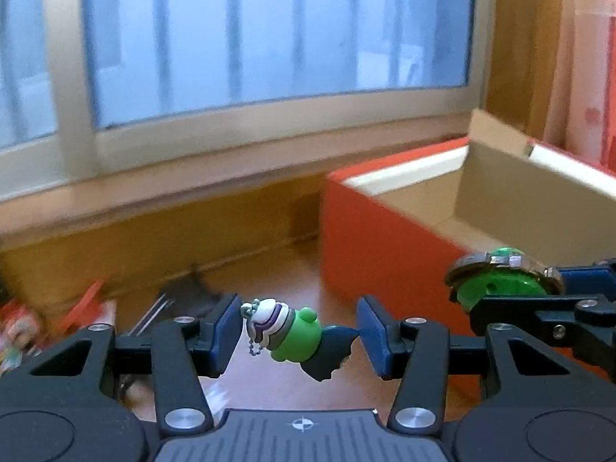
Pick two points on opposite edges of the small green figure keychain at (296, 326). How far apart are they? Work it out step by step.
True size ≈ 2.3 cm
Opposite edges: (283, 361), (305, 307)
Size in the image = √((305 − 283)² + (361 − 307)²) = 58 px
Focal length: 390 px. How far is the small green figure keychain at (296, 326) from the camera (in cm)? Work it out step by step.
Distance from the camera = focal length × true size / size in the image = 390 × 2.3 / 58 = 15.5 cm
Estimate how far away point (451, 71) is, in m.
0.673
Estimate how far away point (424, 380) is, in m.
0.070
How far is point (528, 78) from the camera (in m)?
0.625
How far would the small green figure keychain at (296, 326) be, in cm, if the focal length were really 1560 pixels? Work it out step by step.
Distance from the camera = focal length × true size / size in the image = 1560 × 2.3 / 58 = 61.9 cm
